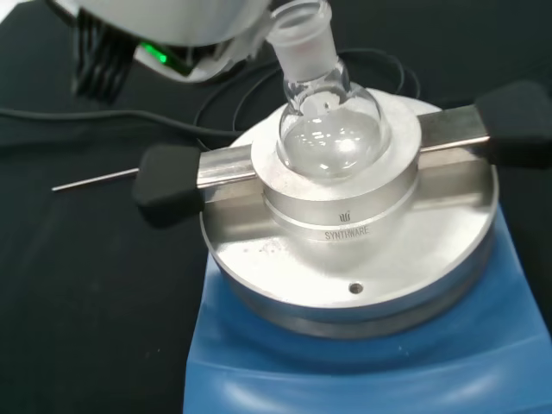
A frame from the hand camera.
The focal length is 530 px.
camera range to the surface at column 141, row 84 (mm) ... 528
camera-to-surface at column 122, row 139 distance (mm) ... 471
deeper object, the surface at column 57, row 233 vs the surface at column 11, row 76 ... surface at column 11, row 76
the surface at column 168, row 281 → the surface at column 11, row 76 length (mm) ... 371
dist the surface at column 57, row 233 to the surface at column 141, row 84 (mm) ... 192
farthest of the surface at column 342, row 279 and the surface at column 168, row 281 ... surface at column 168, row 281
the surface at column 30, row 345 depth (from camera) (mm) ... 338
